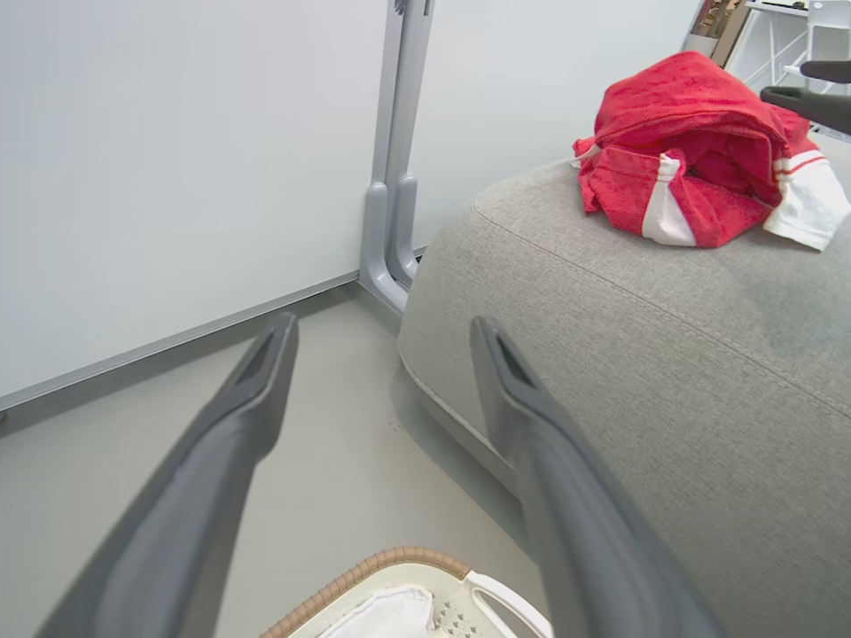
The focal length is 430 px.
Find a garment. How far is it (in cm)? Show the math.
Location: (704, 165)
Opposite edges: (601, 106), (826, 245)
Apparent size = √((826 − 601)² + (245 − 106)²) = 264 px
True size ≈ 22.5 cm
Depth = focal length × true size / apparent size = 430 × 22.5 / 264 = 36.6 cm
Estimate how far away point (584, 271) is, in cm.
36.5
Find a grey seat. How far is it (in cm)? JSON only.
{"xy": [736, 360], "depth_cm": 29.6}
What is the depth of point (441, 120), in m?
0.706
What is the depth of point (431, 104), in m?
0.672
